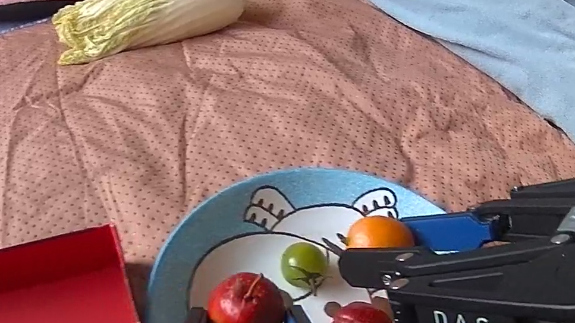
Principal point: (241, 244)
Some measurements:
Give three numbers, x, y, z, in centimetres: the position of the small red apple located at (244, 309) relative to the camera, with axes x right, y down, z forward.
[0.0, 3.2, 14.0]
